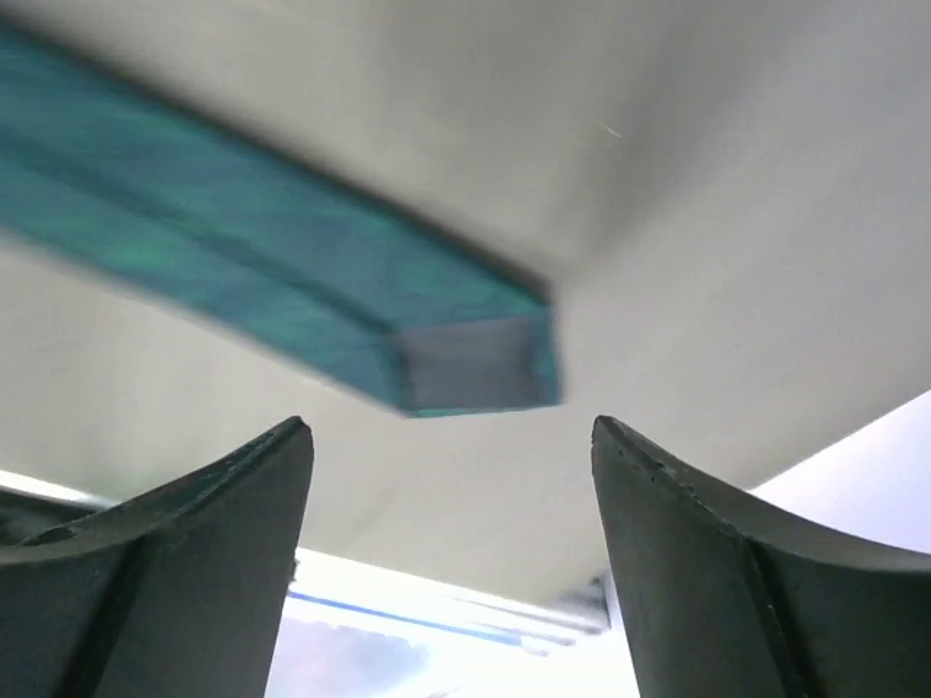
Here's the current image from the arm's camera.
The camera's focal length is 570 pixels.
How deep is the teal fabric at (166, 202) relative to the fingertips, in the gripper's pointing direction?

2.3in.

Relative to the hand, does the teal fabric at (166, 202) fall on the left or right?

Left.

